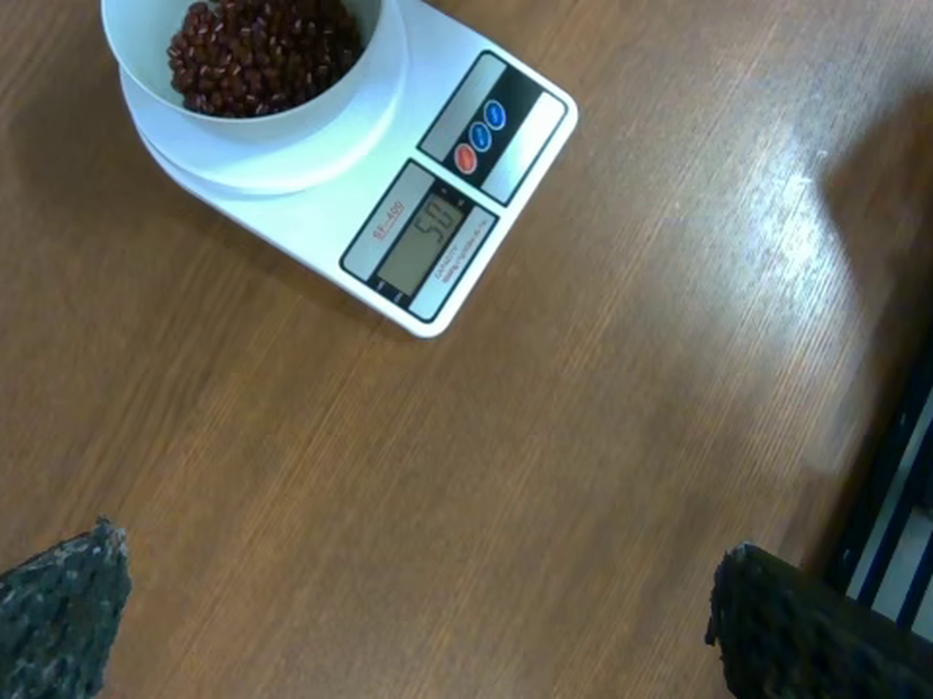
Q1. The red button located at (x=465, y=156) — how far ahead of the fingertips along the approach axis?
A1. approximately 0.267 m

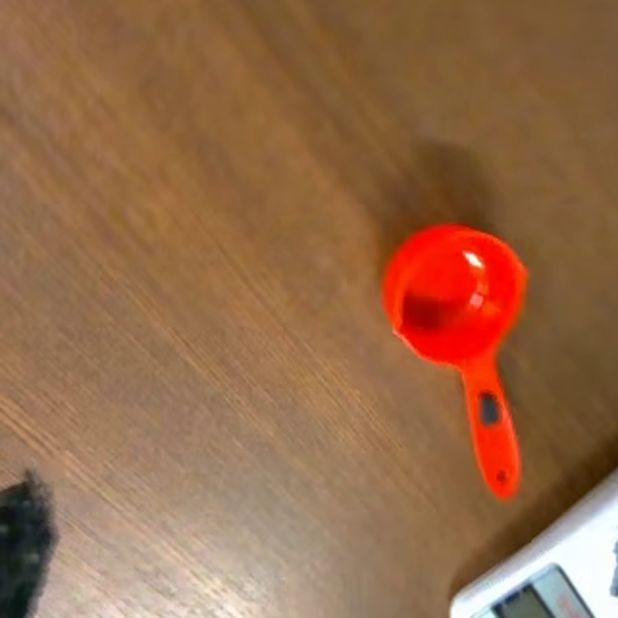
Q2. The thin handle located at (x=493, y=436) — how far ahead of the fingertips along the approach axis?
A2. approximately 0.174 m

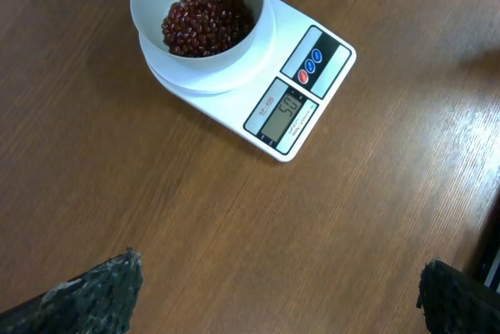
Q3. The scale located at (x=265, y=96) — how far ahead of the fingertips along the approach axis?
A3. approximately 0.251 m

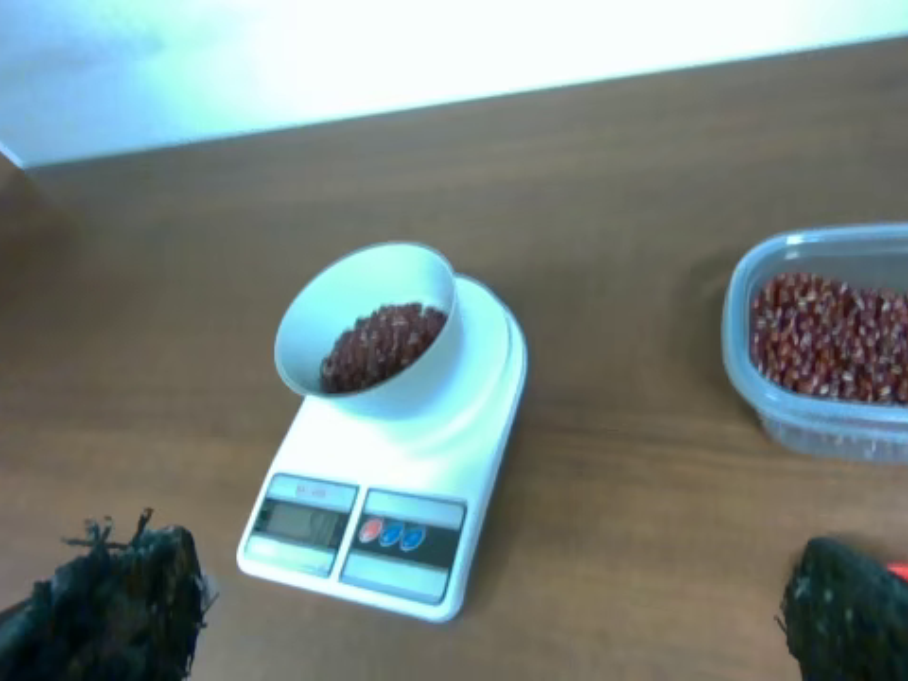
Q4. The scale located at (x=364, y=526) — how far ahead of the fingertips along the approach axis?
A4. approximately 0.211 m

